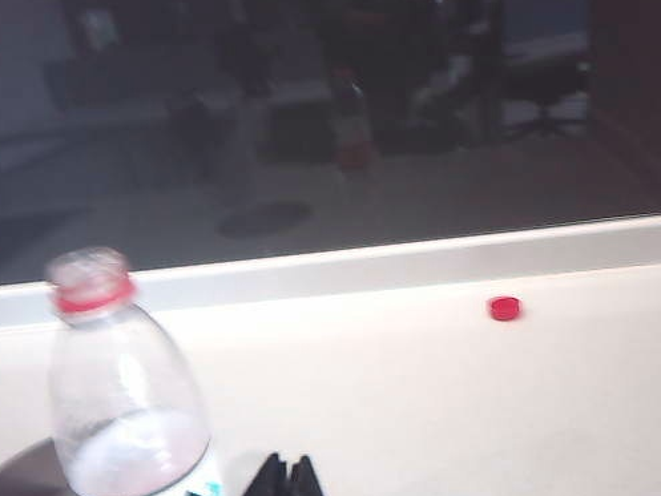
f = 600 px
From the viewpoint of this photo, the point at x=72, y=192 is 72.2 cm away.
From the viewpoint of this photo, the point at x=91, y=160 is 70.6 cm away.
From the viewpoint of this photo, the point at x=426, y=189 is 69.2 cm away.
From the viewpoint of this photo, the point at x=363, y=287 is 71.5 cm away.
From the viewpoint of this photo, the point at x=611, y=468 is 40.5 cm away.
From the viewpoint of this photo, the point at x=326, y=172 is 69.4 cm away.
